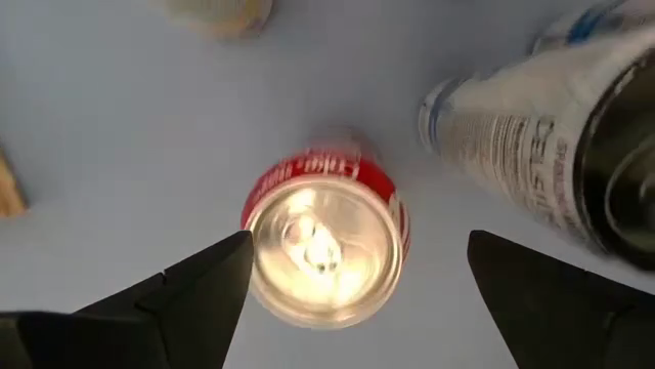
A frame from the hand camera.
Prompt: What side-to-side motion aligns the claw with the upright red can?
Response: 1.1 centimeters left.

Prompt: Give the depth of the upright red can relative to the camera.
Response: 10.2 centimeters.

